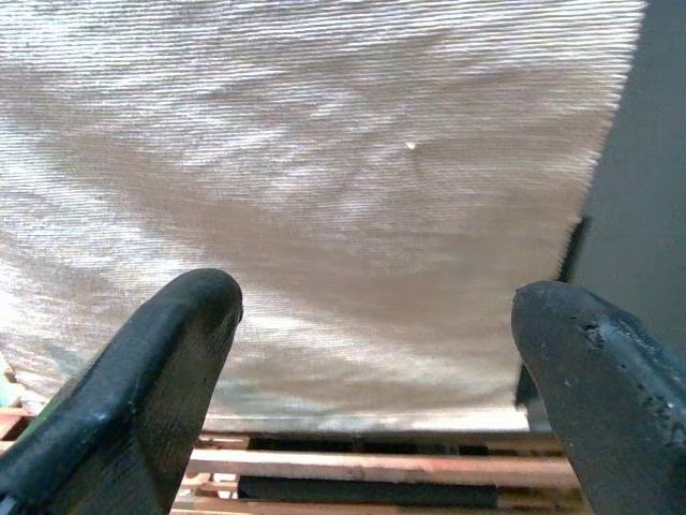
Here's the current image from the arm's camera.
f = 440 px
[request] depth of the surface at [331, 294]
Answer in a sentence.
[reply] It's 0.226 metres away.
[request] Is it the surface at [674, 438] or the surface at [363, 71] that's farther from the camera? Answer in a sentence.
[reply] My answer is the surface at [363, 71].
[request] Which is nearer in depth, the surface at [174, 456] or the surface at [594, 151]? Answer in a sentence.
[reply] The surface at [174, 456] is closest.
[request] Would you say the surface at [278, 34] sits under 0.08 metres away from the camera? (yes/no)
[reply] No
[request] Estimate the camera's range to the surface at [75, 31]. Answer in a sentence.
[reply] The depth is 0.172 metres.
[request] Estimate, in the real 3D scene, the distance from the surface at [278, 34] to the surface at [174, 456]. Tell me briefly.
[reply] Around 0.148 metres.
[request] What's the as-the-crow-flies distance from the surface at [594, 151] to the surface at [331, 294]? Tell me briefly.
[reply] Around 0.134 metres.
